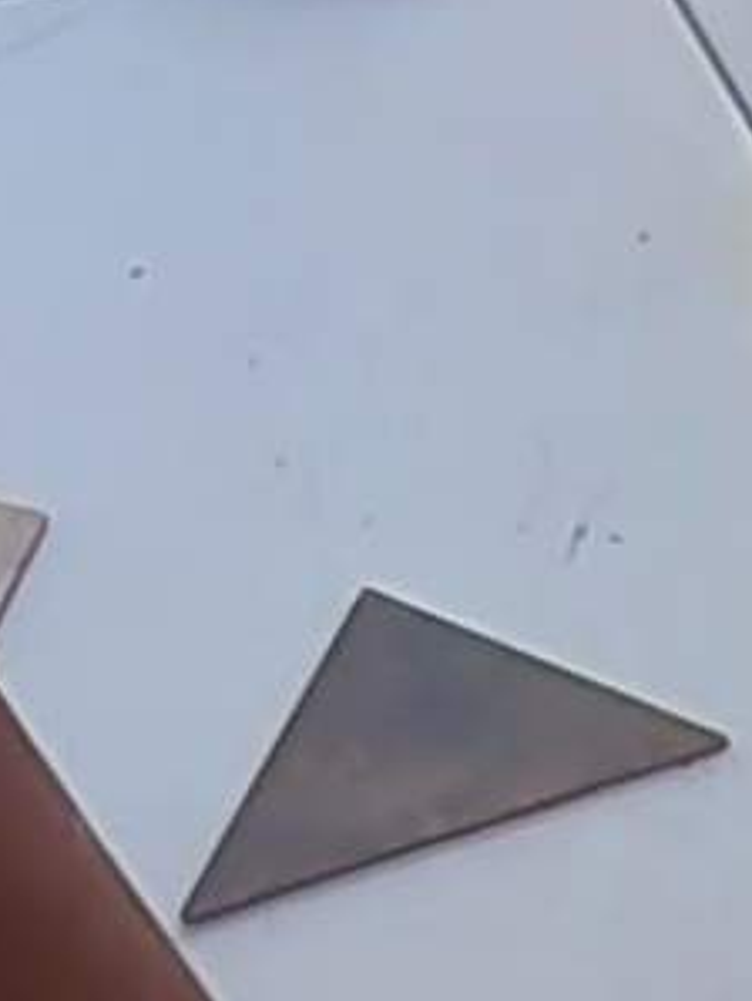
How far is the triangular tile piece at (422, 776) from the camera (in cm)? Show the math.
Endpoints: (181, 918), (725, 737)
Physical size ≈ 16.8 cm
Size in the image = √((725 − 181)² + (918 − 737)²) = 573 px
Focal length ≈ 2010 px
Distance = focal length × physical size / size in the image = 2010 × 16.8 / 573 = 58.9 cm
